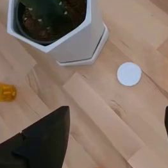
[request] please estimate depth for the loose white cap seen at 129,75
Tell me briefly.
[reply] Around 39.4 centimetres.
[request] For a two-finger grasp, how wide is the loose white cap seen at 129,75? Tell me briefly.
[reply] Close to 4.6 centimetres.
